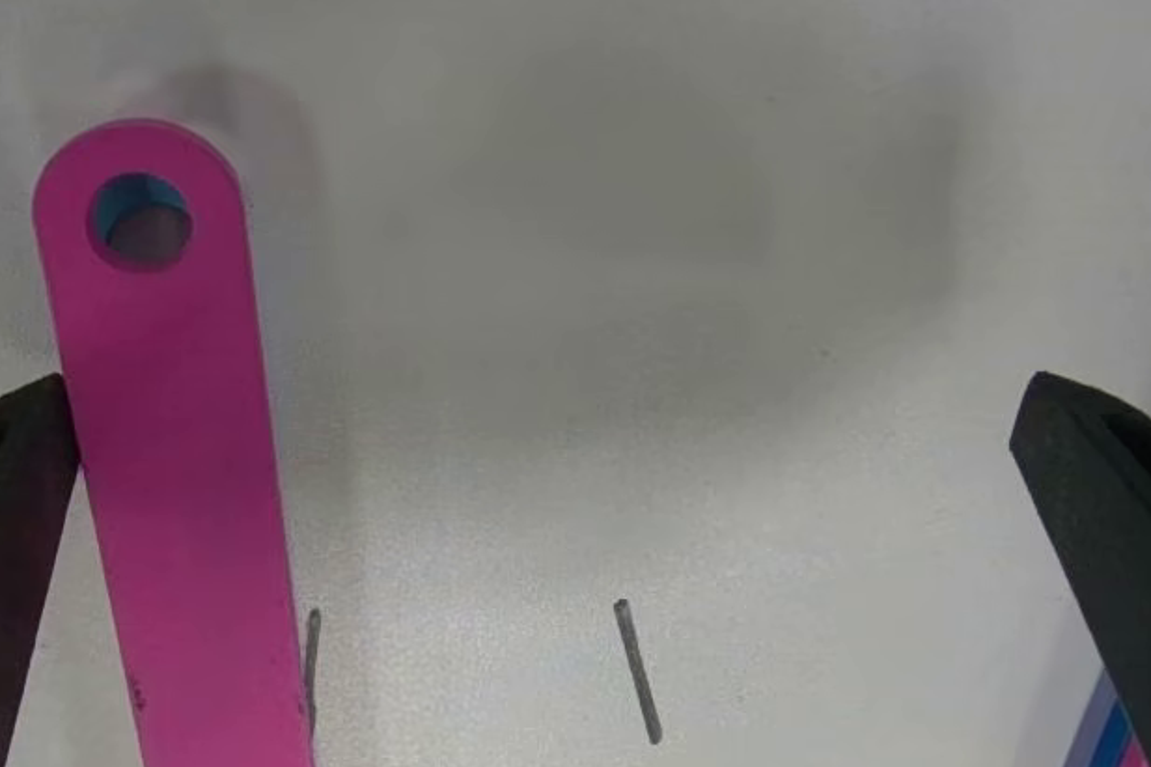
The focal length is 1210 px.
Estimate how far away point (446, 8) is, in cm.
12.1
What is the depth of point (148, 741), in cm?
14.2
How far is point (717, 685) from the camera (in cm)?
16.4
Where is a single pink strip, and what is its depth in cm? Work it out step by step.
Location: (194, 586)
Opposite edges: (112, 615), (291, 582)
Size in pixels = √((291 - 112)² + (615 - 582)²) = 182 px
Actual size ≈ 2.0 cm
Distance from the camera = focal length × actual size / size in pixels = 1210 × 2.0 / 182 = 13.3 cm
